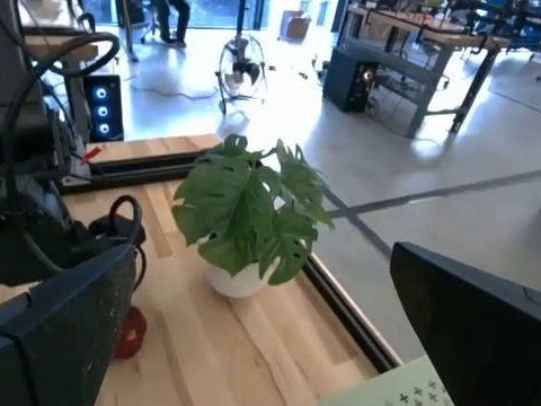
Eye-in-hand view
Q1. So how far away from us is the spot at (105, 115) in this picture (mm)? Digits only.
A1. 2274

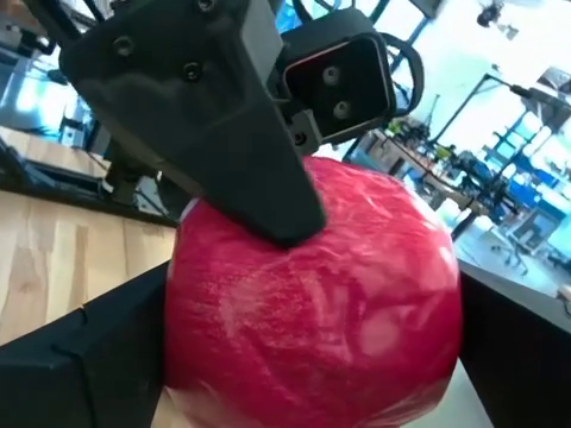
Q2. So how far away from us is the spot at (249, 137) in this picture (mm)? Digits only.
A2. 86

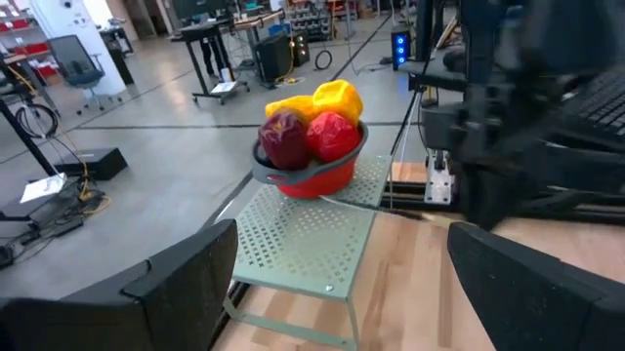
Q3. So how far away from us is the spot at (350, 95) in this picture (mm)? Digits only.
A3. 505

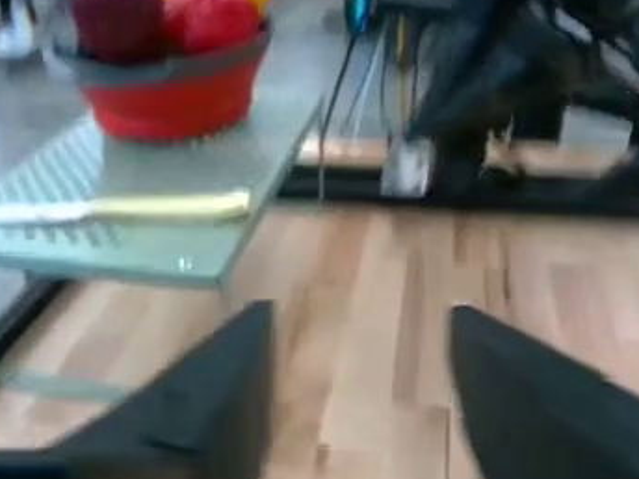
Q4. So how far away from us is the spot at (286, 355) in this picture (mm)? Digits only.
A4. 482

